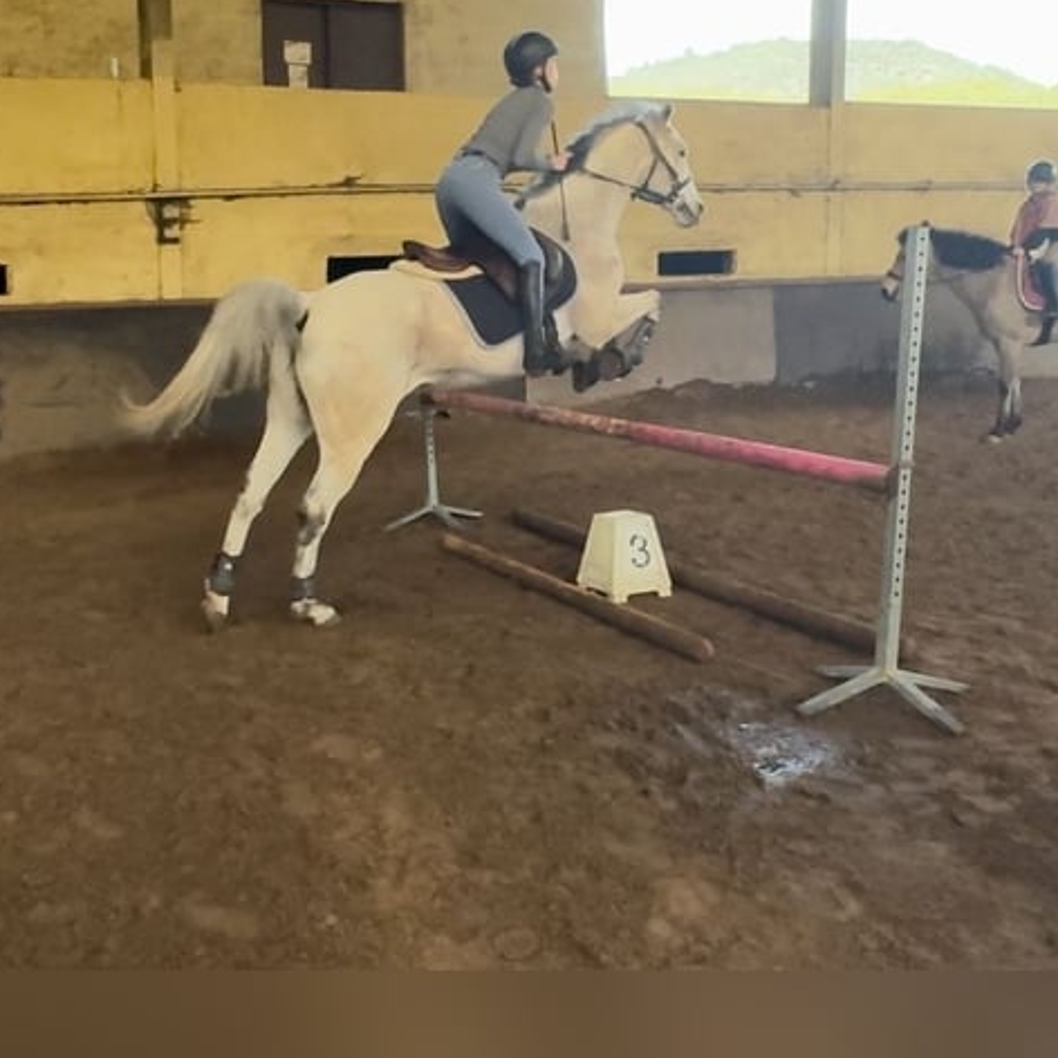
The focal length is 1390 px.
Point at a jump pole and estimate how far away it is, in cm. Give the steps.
Position in the image: (772, 460)
Edge pixels: (422, 393), (906, 527)
Span in the image = sqrt((906 - 422)^2 + (527 - 393)^2) = 502 px
Physical span ≈ 174.6 cm
Depth = focal length * physical span / span in the image = 1390 * 174.6 / 502 = 483.5 cm
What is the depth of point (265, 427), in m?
5.78
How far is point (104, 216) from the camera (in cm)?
611.7
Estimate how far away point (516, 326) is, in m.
5.96
